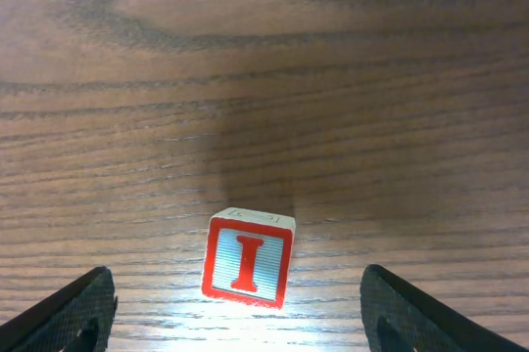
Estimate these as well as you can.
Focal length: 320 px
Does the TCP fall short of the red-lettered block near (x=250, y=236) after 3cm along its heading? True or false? False
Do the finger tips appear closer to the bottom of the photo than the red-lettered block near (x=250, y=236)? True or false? True
